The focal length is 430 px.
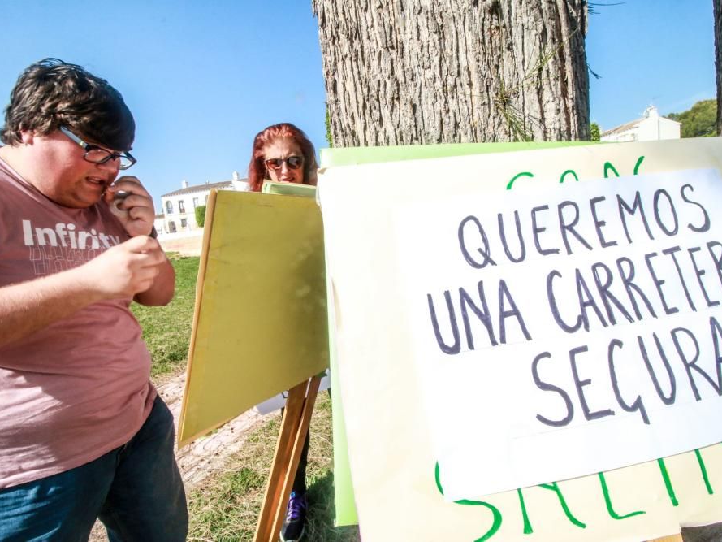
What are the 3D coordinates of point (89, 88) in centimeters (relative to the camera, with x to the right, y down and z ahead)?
(-75, -50, 119)

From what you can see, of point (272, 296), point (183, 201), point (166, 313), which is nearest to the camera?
point (272, 296)

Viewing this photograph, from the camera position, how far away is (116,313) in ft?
4.26

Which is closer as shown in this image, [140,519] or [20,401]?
[20,401]

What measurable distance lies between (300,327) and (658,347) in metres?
0.76

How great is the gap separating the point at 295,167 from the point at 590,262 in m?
1.68

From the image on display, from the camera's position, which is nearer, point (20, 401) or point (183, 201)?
point (20, 401)

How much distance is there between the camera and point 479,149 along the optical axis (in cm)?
91

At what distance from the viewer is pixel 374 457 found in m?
0.67

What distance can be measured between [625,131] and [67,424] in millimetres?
54697

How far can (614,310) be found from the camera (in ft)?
2.46

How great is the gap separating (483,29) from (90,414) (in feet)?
4.61

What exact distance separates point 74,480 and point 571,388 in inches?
47.4

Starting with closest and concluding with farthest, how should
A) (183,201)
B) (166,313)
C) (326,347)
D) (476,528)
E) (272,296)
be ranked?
1. (476,528)
2. (272,296)
3. (326,347)
4. (166,313)
5. (183,201)

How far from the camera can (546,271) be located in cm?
75

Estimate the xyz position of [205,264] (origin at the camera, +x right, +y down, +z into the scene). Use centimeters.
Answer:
(-31, -1, 86)

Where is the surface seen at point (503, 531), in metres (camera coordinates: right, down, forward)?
(0.22, 0.41, 0.67)

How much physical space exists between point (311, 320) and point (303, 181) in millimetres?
1300

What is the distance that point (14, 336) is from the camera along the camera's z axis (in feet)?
2.87

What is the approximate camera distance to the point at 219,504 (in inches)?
98.1

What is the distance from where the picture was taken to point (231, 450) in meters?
3.15

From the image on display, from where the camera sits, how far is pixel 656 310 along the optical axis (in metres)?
0.76

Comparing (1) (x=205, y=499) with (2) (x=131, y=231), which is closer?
(2) (x=131, y=231)
